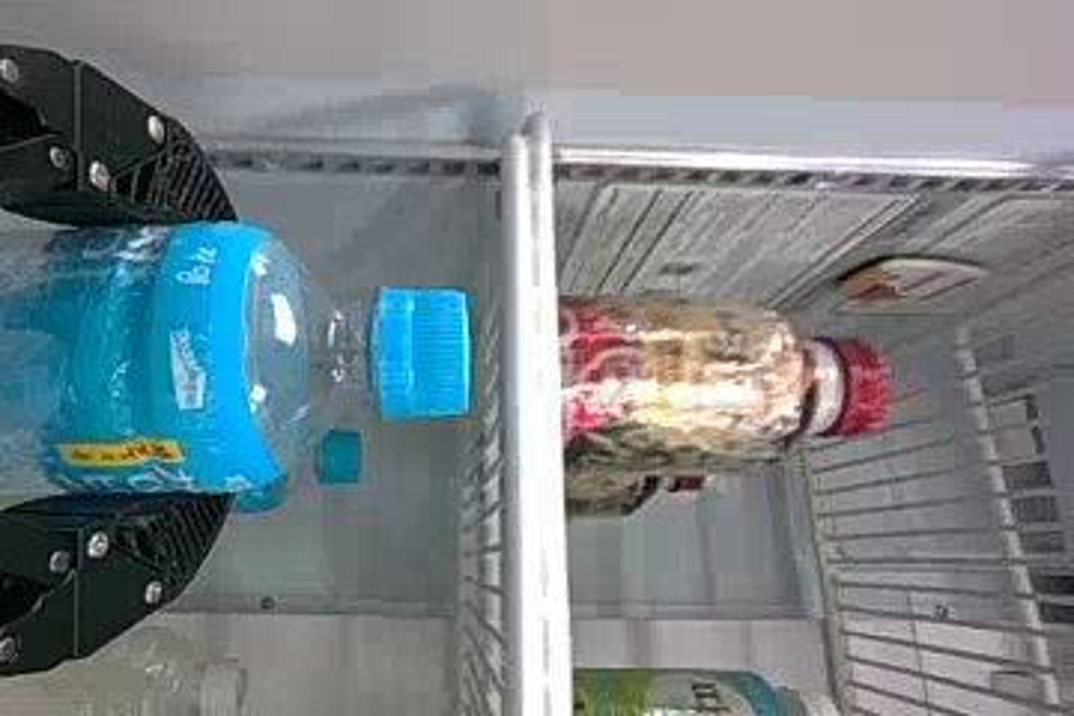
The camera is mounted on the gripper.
Query: If this photo were placed immediately to the left of another photo, would the blue-capped bottle at (144, 362) be closer to the join than to this photo's outer edge? Return JSON.
Result: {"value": "no"}
Query: Laying a cloth over one half of the frame, right or left, which half leaves the blue-capped bottle at (144, 362) covered? Return JSON.
Result: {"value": "left"}
